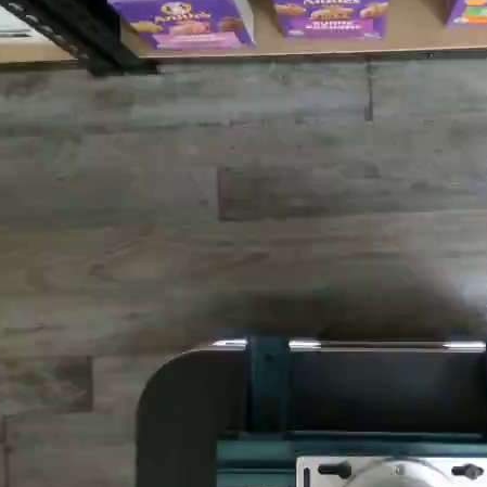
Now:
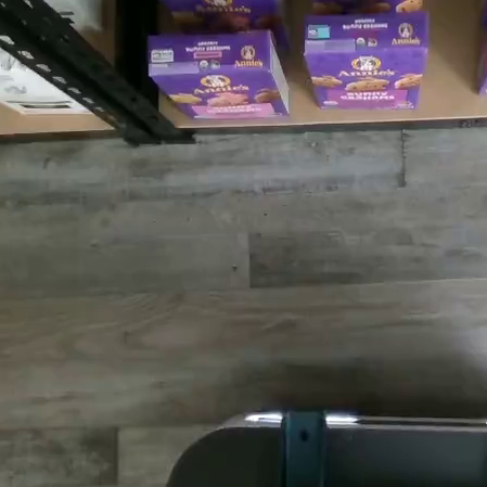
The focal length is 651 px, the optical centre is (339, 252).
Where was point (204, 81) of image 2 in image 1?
[165, 9]
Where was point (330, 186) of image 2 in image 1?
[297, 119]
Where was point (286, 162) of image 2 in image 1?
[253, 94]
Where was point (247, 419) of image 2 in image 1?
[214, 344]
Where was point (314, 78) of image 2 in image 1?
[277, 6]
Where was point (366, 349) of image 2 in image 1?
[333, 280]
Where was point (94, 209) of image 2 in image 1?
[59, 142]
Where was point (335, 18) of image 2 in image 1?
out of view
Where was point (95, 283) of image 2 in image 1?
[64, 217]
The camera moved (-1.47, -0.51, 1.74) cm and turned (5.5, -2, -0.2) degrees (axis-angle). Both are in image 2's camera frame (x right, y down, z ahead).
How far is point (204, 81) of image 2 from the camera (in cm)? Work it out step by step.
Same point in image 1: (165, 9)
Lens distortion: small
Without the rotation = (165, 9) rotated by (-5.5, 2, 0.2) degrees = (195, 79)
Shift in x = 195 - 204 = -9 px, too small to triangulate
Estimated depth ≈ 76.7 cm
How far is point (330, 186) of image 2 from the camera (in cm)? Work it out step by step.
Same point in image 1: (297, 119)
Lens distortion: small
Without the rotation = (297, 119) rotated by (-5.5, 2, 0.2) degrees = (321, 183)
Shift in x = 321 - 330 = -9 px, too small to triangulate
Estimated depth ≈ 99.2 cm
